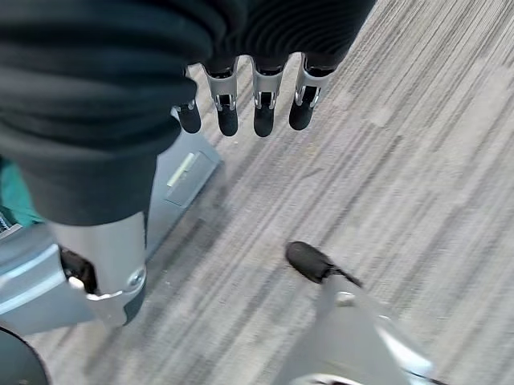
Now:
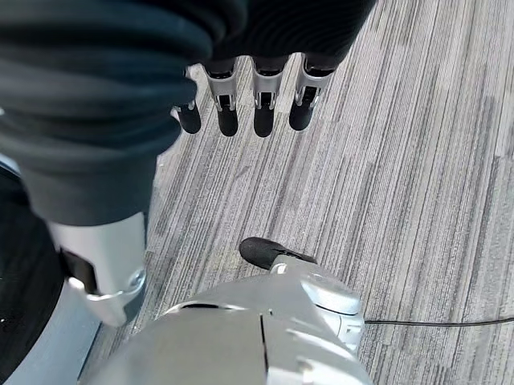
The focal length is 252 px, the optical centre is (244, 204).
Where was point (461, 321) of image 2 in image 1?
out of view
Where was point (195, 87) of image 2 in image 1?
on the gripper
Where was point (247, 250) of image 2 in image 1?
[294, 253]
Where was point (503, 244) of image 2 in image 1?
out of view
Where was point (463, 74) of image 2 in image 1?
out of view
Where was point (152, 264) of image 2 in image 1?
[200, 231]
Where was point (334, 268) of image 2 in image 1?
[382, 301]
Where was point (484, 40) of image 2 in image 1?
out of view
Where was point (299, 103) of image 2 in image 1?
on the gripper
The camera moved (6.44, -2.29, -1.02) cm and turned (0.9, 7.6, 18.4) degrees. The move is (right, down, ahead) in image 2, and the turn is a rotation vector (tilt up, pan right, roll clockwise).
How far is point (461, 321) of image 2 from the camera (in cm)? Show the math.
Match in image 1: out of view, so can't triangulate
Depth by eye: about 57.3 cm
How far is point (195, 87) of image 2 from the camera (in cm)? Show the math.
Match in image 1: it moves with the camera, so can't triangulate
Depth by eye: about 6.2 cm
